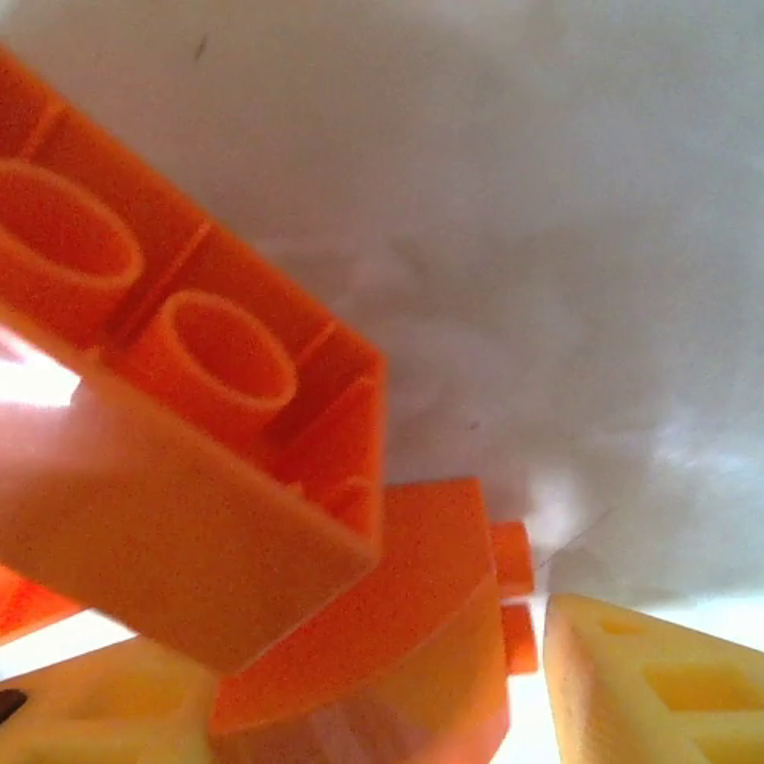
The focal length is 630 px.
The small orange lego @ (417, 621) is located 3.3 cm from the end effector's fingertips.
